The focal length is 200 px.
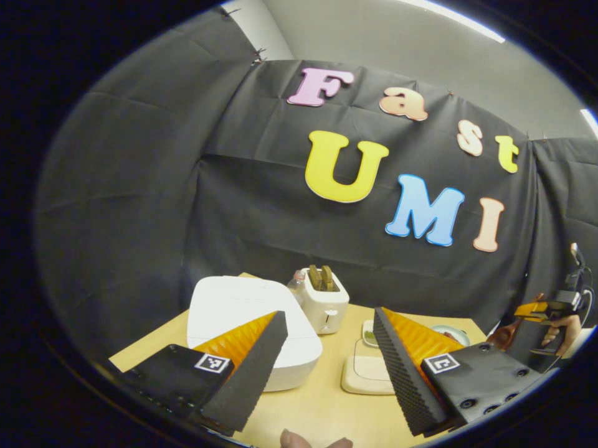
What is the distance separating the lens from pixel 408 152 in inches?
26.51

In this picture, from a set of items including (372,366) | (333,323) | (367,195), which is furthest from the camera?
(367,195)

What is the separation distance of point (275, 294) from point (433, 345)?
1.439ft

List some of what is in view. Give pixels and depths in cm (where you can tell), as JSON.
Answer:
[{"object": "white toaster", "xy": [324, 306], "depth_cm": 53.4}, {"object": "white rice cooker", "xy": [242, 311]}, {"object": "reddish wooden spoon", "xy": [504, 336]}, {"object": "divided dish", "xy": [364, 370], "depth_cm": 37.3}]

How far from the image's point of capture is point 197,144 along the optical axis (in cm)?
77.4

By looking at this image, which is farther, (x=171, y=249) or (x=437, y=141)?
(x=171, y=249)

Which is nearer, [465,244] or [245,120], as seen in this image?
[465,244]

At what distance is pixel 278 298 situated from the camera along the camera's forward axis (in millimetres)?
450

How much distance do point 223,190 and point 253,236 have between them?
0.874 ft

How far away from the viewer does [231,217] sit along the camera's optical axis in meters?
0.828

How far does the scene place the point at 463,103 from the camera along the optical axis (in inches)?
21.34

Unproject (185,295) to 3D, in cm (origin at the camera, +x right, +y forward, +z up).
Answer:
(-62.4, 87.8, -41.6)

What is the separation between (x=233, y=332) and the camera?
4.10 inches

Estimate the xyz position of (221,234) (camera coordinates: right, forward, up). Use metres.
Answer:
(-0.349, 0.845, -0.053)

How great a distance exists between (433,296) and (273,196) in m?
0.857

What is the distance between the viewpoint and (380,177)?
0.715 meters

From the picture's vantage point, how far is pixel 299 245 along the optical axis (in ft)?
2.585

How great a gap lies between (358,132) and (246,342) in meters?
0.845
